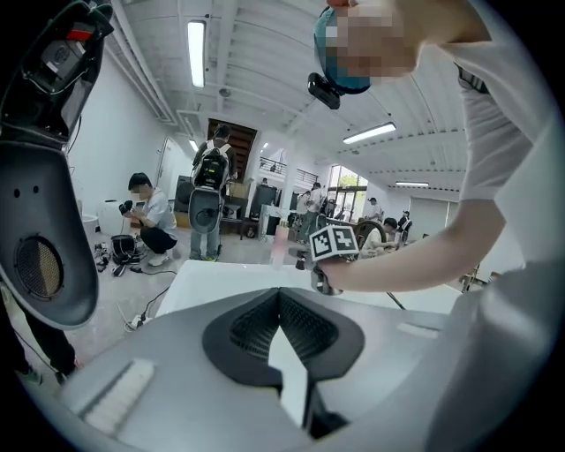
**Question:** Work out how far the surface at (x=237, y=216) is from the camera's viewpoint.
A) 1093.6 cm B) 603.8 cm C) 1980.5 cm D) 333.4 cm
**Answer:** D)

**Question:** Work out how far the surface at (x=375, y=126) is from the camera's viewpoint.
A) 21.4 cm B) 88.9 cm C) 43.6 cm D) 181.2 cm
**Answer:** D)

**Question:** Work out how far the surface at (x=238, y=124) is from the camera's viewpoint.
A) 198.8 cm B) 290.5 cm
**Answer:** B)

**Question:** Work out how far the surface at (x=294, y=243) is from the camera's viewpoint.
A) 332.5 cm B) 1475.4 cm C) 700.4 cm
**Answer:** A)

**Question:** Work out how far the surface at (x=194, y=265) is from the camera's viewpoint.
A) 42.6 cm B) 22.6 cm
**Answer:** A)

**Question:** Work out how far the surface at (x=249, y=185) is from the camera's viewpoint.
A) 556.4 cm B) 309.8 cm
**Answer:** B)

